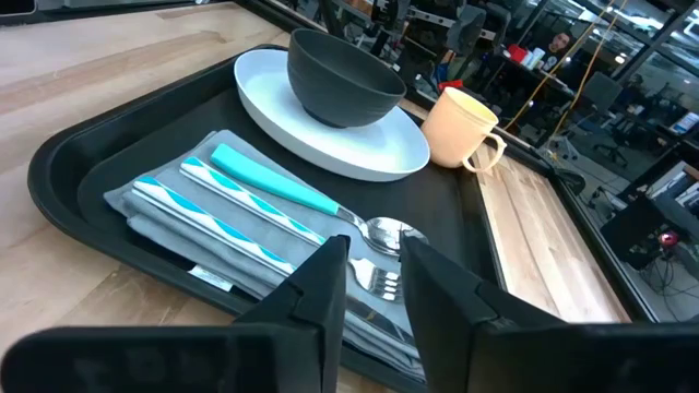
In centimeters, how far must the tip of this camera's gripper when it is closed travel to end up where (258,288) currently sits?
14.4

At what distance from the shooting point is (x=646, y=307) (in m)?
0.427

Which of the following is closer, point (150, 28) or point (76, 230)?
point (76, 230)

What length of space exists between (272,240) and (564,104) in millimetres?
4463

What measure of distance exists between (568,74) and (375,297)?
14.598 ft

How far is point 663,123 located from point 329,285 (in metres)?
4.936

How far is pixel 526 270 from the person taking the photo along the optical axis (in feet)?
1.339

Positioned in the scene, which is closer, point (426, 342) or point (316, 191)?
point (426, 342)

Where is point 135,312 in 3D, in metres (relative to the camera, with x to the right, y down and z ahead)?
(-0.111, 0.061, 0.186)

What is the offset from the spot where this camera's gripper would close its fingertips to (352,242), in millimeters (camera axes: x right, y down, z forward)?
(-6, 21, 195)

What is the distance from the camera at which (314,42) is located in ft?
1.472

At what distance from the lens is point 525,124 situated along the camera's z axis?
4111mm

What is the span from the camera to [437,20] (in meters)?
0.494

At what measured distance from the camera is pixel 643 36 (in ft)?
11.497

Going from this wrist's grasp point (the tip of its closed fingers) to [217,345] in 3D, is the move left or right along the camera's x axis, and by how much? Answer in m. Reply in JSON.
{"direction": "left", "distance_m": 0.023}

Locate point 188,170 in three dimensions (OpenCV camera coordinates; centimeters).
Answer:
(-11.9, -2.0, 26.7)

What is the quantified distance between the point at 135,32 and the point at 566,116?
4414 mm

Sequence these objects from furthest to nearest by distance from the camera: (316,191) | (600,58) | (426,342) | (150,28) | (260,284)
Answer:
(600,58), (150,28), (316,191), (260,284), (426,342)

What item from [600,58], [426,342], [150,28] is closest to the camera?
[426,342]

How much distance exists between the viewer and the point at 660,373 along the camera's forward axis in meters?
0.037

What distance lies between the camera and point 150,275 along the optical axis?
0.616ft

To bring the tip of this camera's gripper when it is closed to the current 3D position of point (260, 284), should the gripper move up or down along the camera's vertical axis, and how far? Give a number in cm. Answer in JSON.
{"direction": "down", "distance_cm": 3.8}

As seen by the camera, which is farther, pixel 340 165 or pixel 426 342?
pixel 340 165

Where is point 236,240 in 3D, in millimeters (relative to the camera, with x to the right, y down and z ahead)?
(-75, 30, 241)

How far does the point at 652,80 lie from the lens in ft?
12.004

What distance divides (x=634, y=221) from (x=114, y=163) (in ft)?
12.299

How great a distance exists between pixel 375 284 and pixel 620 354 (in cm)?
25.2
